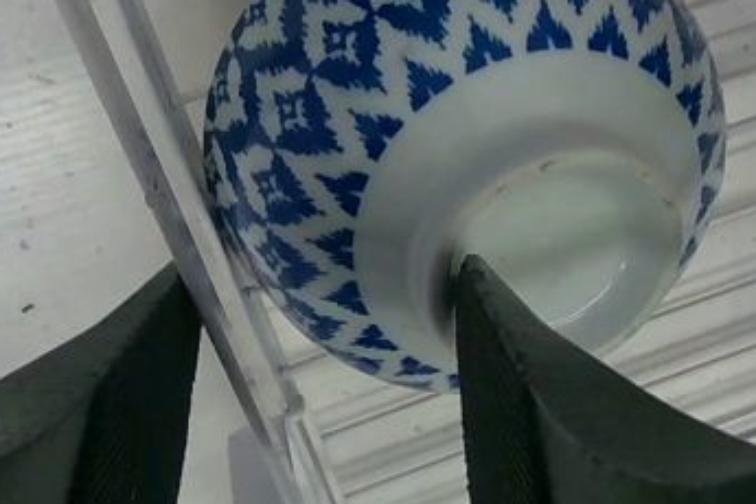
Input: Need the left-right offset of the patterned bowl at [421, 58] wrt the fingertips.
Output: 1.7 cm right
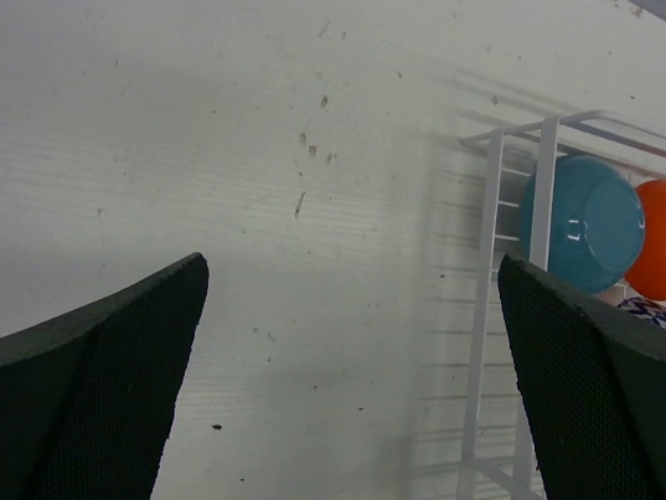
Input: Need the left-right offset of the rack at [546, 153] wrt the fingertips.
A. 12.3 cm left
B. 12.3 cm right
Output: B
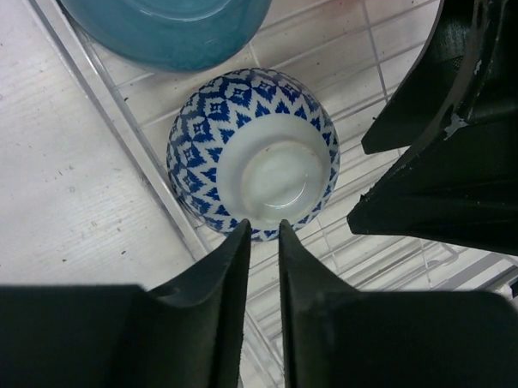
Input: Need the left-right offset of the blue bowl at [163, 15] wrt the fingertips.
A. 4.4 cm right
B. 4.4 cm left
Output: B
